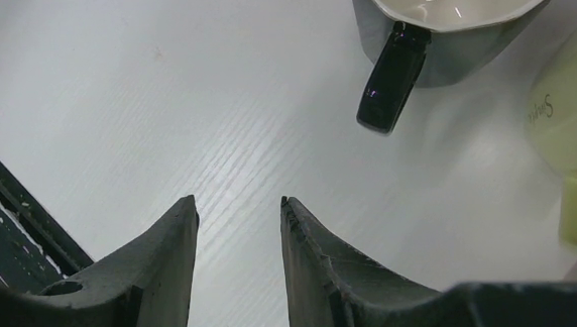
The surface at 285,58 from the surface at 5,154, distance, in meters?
0.231 meters
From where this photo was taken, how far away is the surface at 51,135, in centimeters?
31.4 centimeters
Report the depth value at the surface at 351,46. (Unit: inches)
11.1 inches
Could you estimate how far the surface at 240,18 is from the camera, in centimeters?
29.9 centimeters
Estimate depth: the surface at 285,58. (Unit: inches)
11.4 inches
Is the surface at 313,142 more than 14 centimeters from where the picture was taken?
yes
